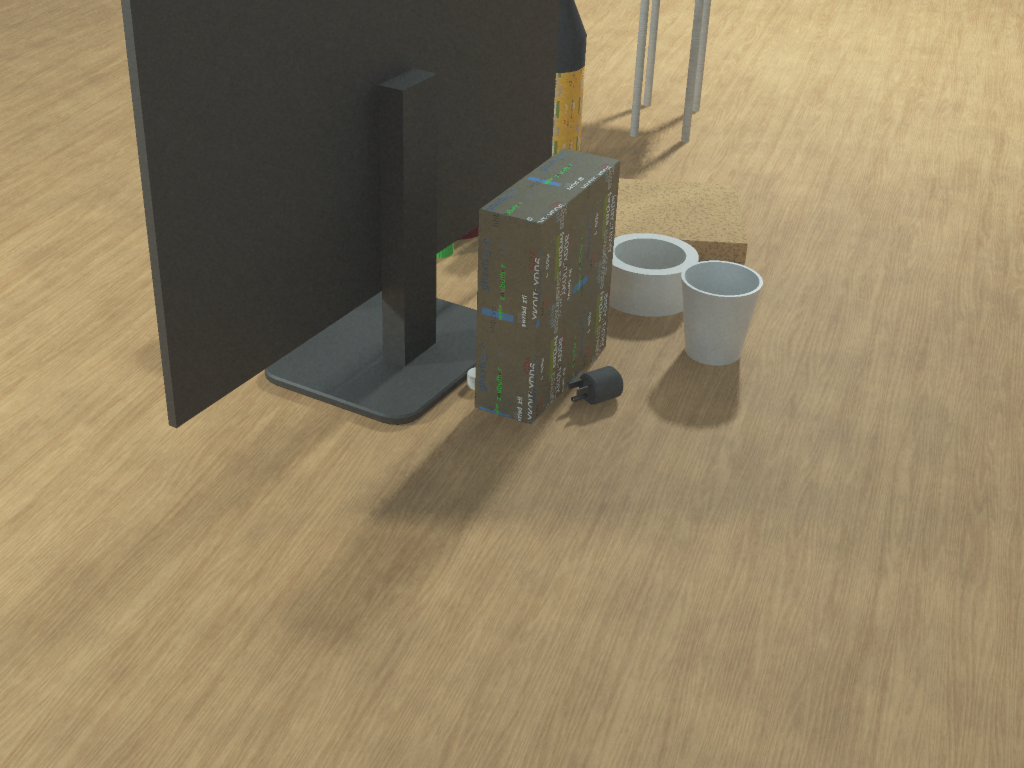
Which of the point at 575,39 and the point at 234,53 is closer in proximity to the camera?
the point at 234,53

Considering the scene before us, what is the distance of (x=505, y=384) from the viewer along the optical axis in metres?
1.224

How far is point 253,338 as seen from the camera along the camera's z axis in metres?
1.113

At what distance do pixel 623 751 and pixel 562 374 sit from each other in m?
0.451

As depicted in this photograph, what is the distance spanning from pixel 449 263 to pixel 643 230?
0.737ft

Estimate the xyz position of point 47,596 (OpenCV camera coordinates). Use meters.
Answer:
(-0.343, 0.157, 1.008)

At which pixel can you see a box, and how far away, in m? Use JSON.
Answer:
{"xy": [684, 215], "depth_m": 1.586}

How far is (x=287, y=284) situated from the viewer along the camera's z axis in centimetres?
113.4

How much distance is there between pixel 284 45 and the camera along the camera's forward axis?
1.042 metres

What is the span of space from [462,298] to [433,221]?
18.7 cm

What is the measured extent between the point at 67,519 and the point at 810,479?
617 mm

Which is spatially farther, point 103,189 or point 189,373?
point 103,189

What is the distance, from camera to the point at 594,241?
1.253 meters

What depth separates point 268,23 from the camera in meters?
1.018

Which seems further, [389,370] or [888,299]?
[888,299]

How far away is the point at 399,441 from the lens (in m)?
1.201

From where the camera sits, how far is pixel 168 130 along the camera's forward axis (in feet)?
3.134

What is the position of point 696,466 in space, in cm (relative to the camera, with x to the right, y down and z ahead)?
(16.0, 7.1, 118.3)
